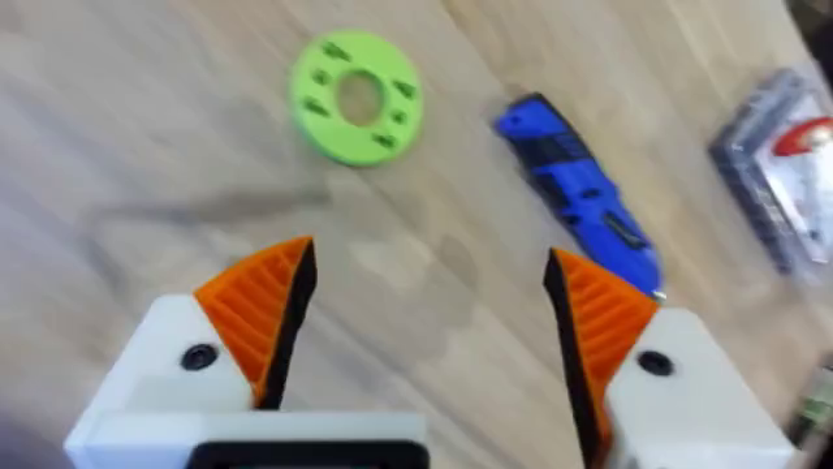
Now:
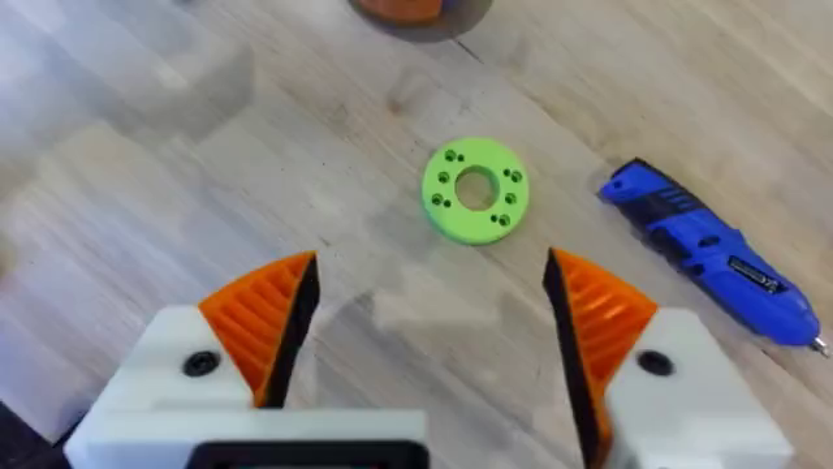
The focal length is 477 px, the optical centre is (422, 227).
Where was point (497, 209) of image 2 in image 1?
[383, 127]
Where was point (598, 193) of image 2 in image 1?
[492, 124]
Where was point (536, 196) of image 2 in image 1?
[428, 117]
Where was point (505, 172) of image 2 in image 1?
[396, 84]
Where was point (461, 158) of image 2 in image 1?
[345, 56]
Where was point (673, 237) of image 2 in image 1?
[559, 185]
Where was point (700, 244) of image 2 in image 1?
[583, 195]
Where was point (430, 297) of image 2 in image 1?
[289, 223]
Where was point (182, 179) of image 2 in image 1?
out of view
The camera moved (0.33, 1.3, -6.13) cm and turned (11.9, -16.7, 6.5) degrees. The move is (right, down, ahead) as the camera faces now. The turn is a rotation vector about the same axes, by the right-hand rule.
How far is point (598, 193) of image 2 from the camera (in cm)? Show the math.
Match in image 1: (492, 124)
Lens distortion: small
Without the rotation = (492, 124) rotated by (-11.9, 16.7, -6.5) degrees = (633, 205)
Parallax in x = 633 − 598 = 35 px
Pixels from centre = 633 − 422 = 211 px
Depth = (focal length × move right − pixels from centre × move ahead) / parallax = (477 × 0.33 − 211 × (-6.13)) / 35 = (157.41 − (-1293.43)) / 35 = 1450.84 / 35 = 41.5 cm
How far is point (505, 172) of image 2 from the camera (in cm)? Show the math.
Match in image 1: (396, 84)
Lens distortion: small
Without the rotation = (396, 84) rotated by (-11.9, 16.7, -6.5) degrees = (525, 181)
Parallax in x = 525 − 505 = 20 px
Pixels from centre = 525 − 422 = 103 px
Depth = (focal length × move right − pixels from centre × move ahead) / parallax = (477 × 0.33 − 103 × (-6.13)) / 20 = (157.41 − (-631.39)) / 20 = 788.8 / 20 = 39.4 cm
